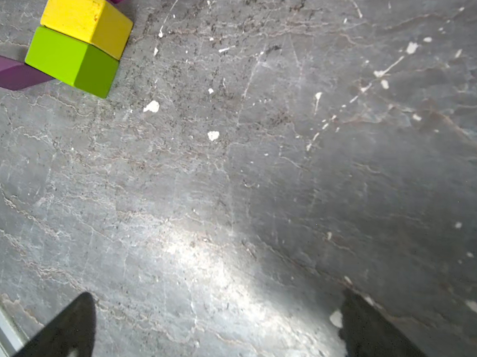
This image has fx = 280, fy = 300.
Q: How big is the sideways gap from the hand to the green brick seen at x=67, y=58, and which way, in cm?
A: 10.9 cm left
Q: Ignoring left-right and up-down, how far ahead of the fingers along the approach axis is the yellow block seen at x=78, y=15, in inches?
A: about 5.8 in
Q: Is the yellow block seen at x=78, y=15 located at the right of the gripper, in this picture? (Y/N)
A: N
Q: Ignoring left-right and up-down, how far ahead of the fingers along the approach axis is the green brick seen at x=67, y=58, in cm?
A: about 13.4 cm
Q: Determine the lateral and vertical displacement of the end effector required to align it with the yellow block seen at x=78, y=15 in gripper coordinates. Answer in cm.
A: 10.2 cm left, 7.7 cm up
